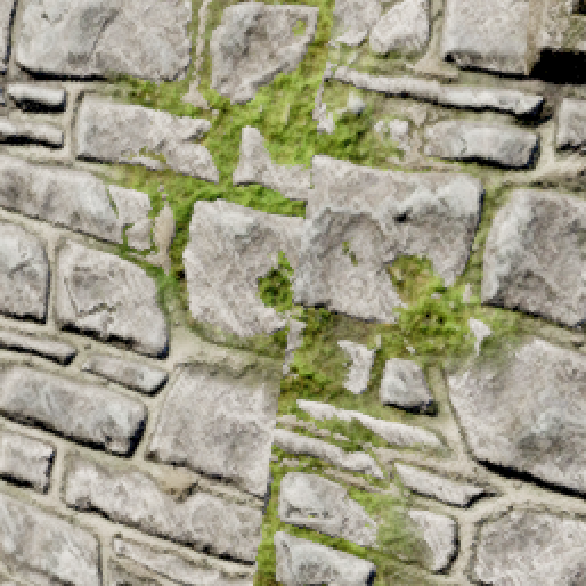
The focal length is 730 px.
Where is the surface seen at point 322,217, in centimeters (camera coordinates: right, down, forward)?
(18, -38, 377)

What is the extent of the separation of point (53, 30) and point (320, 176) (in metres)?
1.90

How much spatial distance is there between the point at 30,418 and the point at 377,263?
2.55 metres

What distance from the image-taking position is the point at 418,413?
3598mm

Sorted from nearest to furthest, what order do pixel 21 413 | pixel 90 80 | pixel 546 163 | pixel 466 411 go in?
pixel 546 163
pixel 466 411
pixel 90 80
pixel 21 413

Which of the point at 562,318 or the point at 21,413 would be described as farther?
the point at 21,413

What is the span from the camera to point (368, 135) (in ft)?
11.8

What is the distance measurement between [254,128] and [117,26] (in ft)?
3.40

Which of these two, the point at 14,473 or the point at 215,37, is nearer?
the point at 215,37

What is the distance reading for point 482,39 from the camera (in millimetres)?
3254

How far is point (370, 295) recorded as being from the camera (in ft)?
12.0

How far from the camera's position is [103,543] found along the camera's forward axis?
478 cm

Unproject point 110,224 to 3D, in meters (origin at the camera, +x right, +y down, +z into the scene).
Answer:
(-0.98, -0.39, 4.51)

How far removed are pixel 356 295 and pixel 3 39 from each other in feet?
8.82

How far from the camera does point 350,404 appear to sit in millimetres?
3791

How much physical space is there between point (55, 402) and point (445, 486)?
2511mm

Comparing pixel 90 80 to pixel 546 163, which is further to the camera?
pixel 90 80

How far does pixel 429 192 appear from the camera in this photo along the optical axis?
3.46 m

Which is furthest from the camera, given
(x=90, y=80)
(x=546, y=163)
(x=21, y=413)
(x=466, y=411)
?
(x=21, y=413)

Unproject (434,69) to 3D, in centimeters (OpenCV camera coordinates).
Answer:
(68, -106, 339)

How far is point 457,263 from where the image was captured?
3.42 meters

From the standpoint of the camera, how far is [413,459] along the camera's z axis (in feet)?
11.9

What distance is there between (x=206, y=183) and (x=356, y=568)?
7.24 feet
